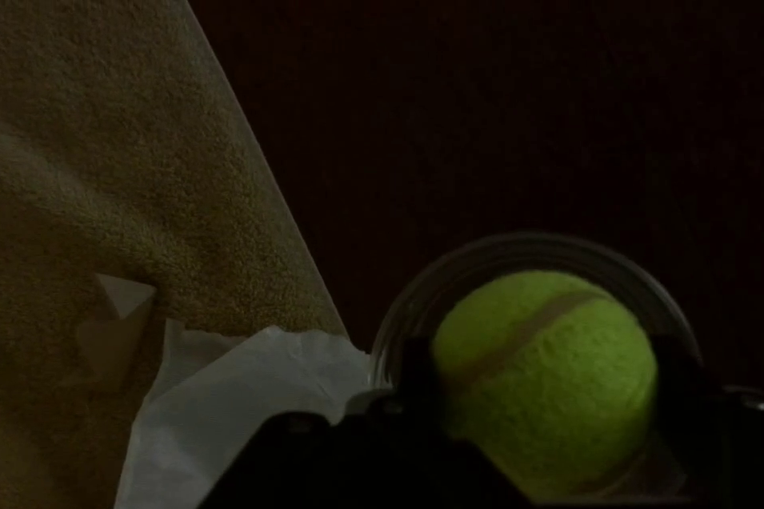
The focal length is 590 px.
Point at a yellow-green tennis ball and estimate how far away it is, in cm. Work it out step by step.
Location: (540, 345)
Edge pixels: (455, 305), (638, 449)
Size in the image = √((638 - 455)² + (449 - 305)²) = 233 px
True size ≈ 5.7 cm
Depth = focal length · true size / size in the image = 590 · 5.7 / 233 = 14.4 cm
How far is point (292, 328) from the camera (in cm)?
28.4
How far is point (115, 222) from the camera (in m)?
0.293
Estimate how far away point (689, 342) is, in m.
0.170
